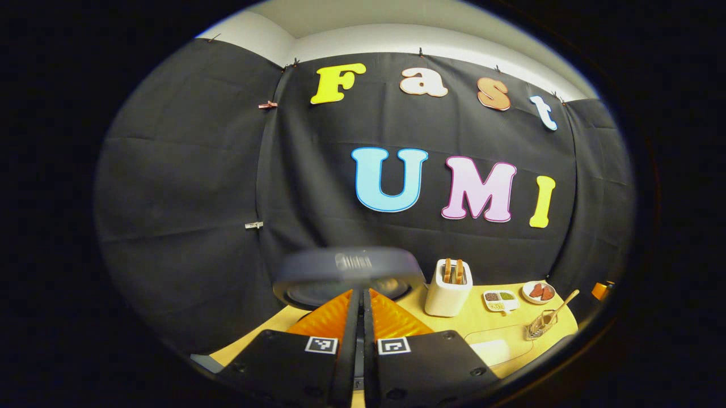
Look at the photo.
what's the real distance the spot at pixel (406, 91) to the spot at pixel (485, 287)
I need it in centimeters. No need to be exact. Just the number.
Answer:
111
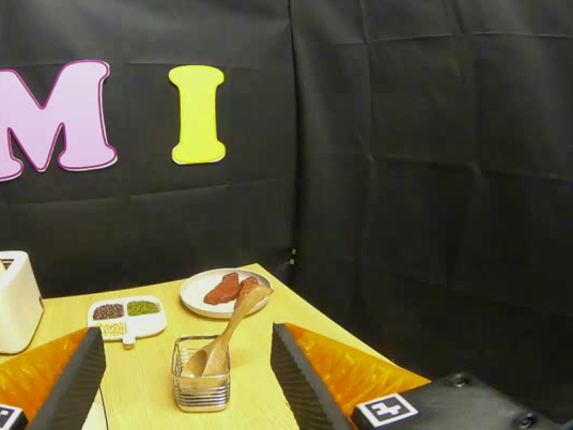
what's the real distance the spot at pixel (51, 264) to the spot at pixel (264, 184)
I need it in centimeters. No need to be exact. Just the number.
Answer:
70
